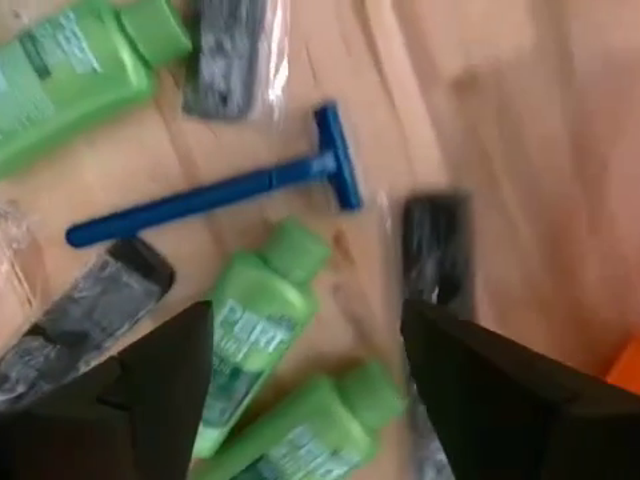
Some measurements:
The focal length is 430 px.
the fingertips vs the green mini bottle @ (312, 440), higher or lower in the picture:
Higher.
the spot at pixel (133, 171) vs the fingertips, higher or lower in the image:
Higher.
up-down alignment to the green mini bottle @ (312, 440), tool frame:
Down 6 cm.
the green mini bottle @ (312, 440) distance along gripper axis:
2 cm.
